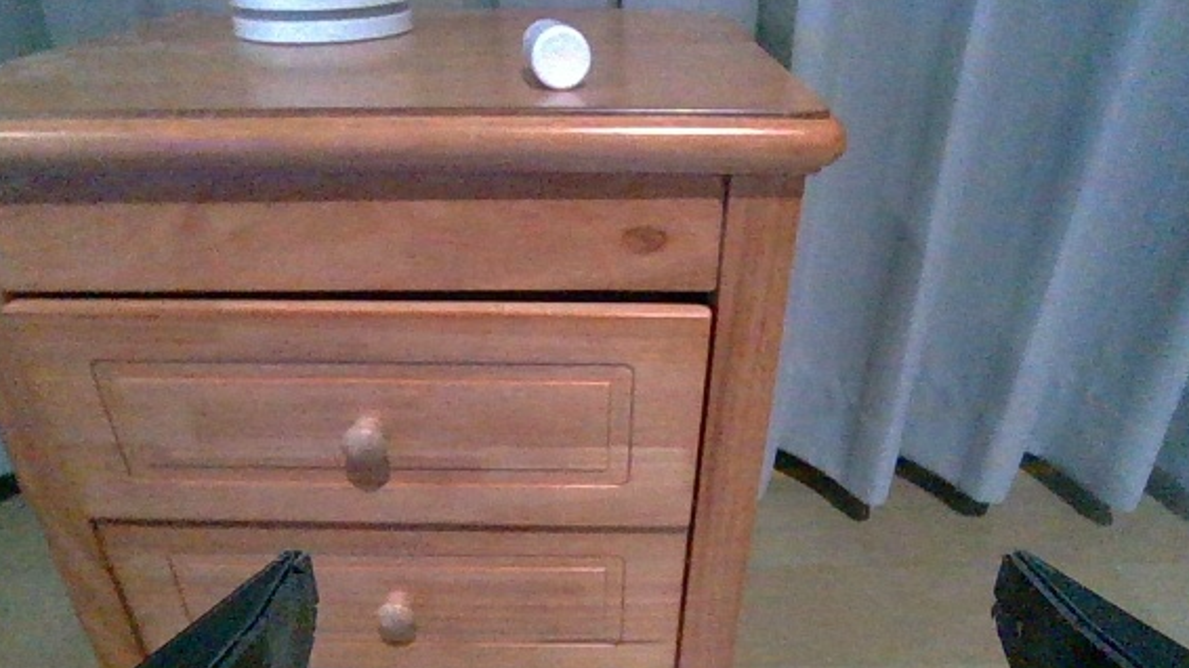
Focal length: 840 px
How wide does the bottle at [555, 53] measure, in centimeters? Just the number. 3.4
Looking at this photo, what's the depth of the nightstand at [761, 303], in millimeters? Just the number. 441
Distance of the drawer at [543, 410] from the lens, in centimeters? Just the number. 46.6
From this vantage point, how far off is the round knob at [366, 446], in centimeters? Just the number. 47.2
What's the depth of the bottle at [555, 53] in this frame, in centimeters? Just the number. 41.6
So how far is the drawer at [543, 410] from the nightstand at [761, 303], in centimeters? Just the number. 13.2
